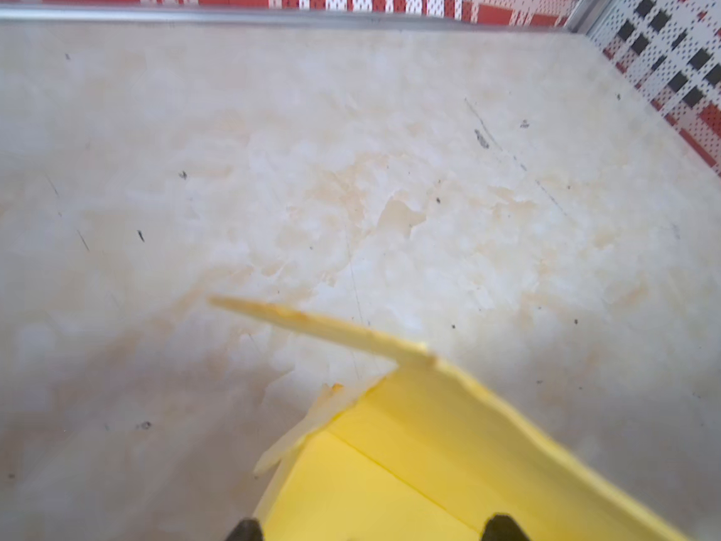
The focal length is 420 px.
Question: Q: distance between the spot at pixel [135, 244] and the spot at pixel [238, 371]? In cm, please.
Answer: 8.5 cm

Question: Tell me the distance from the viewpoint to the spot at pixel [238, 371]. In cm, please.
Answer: 21.0 cm

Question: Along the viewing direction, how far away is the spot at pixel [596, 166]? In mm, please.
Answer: 451 mm

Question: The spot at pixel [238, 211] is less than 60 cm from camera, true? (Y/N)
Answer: Y

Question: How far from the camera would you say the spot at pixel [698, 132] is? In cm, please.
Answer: 61.6 cm

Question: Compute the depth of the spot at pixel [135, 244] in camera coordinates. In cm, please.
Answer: 22.8 cm

